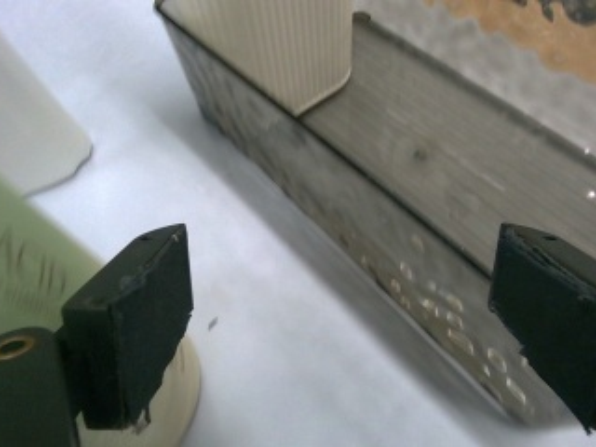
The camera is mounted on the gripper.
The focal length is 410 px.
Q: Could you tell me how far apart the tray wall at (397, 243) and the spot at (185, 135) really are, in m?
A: roughly 0.170 metres
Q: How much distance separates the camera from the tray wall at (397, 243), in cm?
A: roughly 15.0 centimetres
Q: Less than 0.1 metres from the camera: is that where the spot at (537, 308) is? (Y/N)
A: Y
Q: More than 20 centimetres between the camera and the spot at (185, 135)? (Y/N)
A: Y
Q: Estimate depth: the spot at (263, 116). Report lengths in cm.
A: roughly 17.9 centimetres
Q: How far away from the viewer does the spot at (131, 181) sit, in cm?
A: roughly 24.7 centimetres
